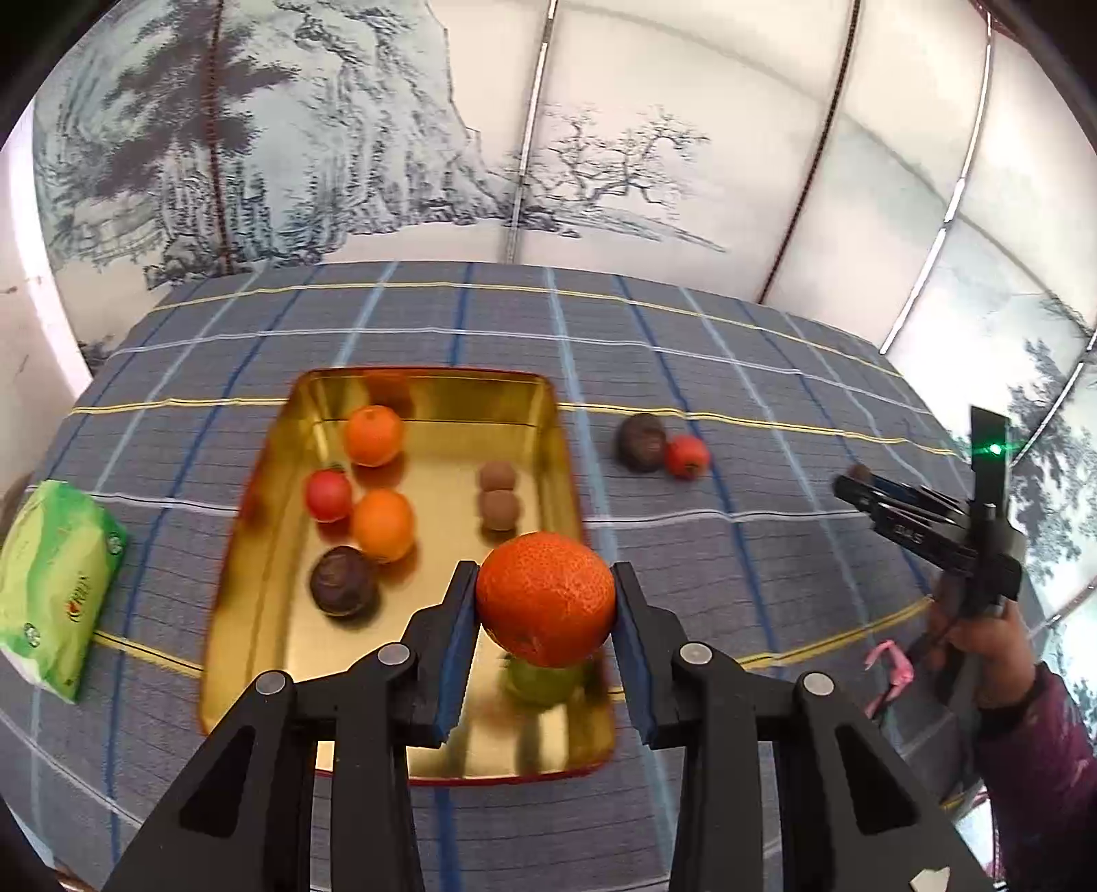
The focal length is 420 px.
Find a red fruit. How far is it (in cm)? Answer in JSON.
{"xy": [688, 457], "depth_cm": 28.8}
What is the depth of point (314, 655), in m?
0.179
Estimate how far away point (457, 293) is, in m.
0.446
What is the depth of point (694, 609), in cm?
23.3
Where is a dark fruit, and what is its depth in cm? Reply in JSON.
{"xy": [642, 443], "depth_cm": 28.9}
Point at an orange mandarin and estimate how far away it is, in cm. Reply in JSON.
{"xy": [547, 591], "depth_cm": 9.4}
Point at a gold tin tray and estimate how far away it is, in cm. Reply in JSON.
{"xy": [439, 392], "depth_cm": 28.1}
